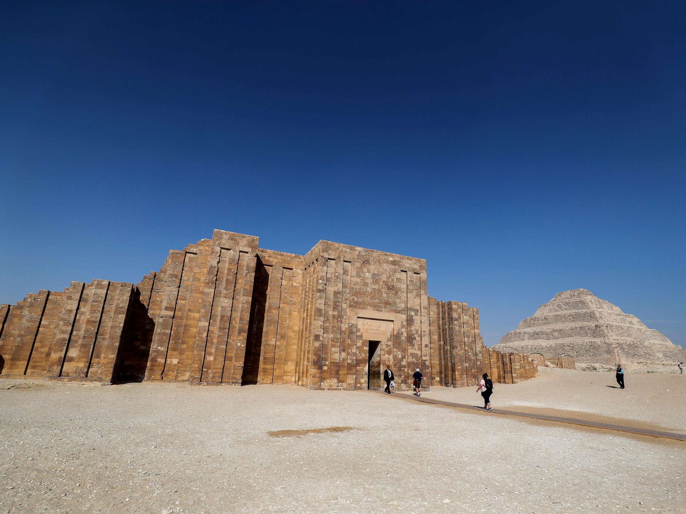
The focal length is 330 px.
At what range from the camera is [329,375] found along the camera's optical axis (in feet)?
65.8

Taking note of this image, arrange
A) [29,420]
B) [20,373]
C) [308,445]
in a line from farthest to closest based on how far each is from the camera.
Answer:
[20,373] > [29,420] > [308,445]

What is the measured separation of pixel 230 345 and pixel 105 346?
20.4 ft

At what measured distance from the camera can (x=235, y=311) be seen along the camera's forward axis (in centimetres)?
2031

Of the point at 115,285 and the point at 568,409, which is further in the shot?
the point at 115,285

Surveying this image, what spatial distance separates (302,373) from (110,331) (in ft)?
35.5

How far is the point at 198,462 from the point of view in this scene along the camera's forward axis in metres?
6.25

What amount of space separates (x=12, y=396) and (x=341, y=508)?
50.0 ft

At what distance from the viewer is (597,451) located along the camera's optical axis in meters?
7.88

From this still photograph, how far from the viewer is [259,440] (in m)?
7.98

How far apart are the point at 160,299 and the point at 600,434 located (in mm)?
22162

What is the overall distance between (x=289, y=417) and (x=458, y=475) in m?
6.56

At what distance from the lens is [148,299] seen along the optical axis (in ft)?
66.7

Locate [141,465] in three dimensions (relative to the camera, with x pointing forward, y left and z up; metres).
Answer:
(6.05, 3.63, -3.78)

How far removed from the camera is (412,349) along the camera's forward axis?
22.7 m

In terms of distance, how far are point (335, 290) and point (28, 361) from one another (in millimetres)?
16769

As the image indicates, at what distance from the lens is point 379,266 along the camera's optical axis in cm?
2351

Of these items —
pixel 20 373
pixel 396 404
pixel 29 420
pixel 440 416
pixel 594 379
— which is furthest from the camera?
pixel 594 379

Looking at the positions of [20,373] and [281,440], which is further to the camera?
[20,373]

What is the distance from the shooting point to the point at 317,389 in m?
19.2

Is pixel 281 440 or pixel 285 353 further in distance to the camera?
pixel 285 353

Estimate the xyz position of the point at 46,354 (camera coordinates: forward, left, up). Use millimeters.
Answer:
(18212, 15860, -5275)

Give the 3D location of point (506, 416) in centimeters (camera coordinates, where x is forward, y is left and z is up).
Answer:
(1274, -653, -641)
